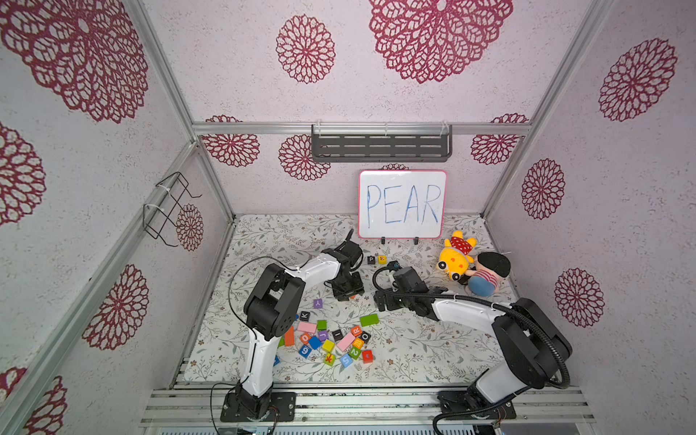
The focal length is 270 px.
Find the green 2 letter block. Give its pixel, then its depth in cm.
(354, 352), 83.9 cm
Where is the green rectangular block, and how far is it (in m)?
(370, 319), 0.922 m
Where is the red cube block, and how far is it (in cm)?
(368, 356), 82.1 cm
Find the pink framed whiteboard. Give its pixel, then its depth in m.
(393, 204), 1.086 m
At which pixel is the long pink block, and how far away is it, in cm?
(347, 340), 87.0 cm
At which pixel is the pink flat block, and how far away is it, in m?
(309, 327), 0.894 m
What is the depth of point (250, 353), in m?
0.59
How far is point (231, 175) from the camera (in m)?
1.11
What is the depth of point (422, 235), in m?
1.13
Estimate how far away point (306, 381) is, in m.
0.81
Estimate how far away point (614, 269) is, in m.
0.69
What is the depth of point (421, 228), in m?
1.11
